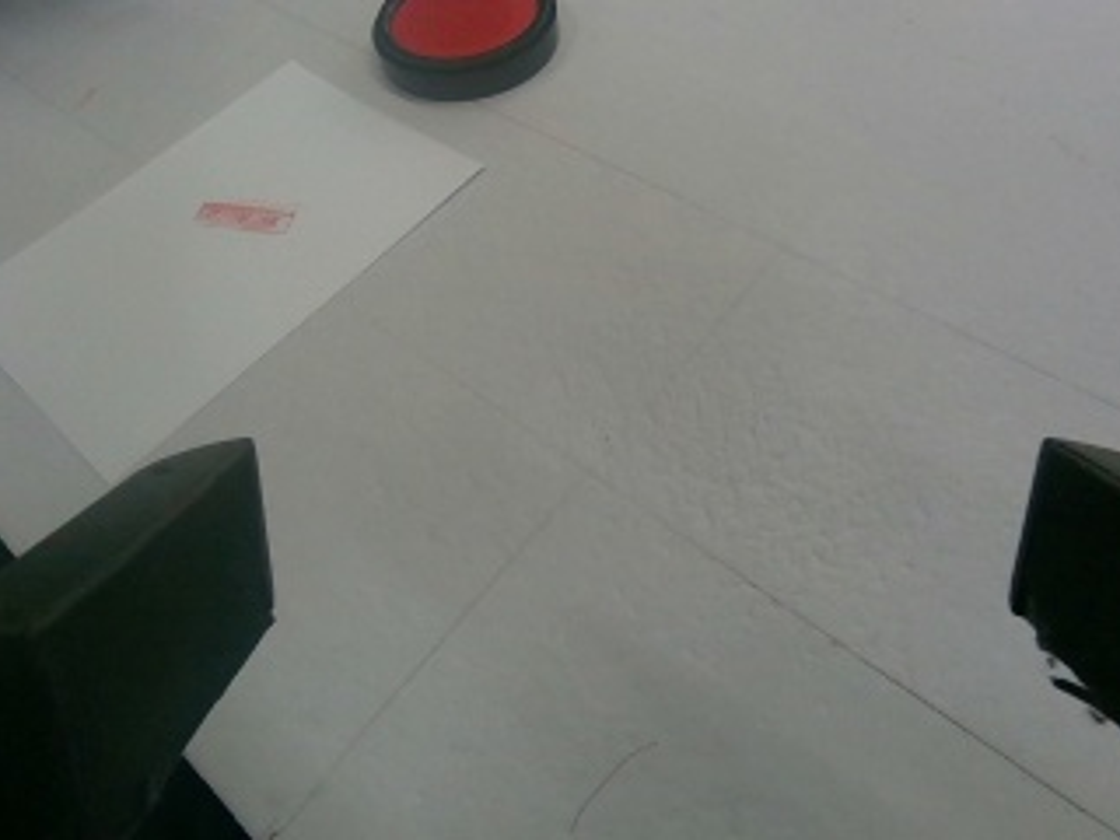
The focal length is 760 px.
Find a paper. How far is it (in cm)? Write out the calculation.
Pixel: (159, 288)
Edge pixels: (31, 393), (364, 109)
Apparent size = √((364 - 31)² + (393 - 109)²) = 438 px
Physical size ≈ 14.4 cm
Distance = focal length · physical size / apparent size = 760 · 14.4 / 438 = 25.0 cm
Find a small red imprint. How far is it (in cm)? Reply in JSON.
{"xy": [222, 215], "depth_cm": 25.4}
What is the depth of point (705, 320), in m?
0.212
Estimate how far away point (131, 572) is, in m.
0.066
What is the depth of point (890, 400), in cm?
19.4
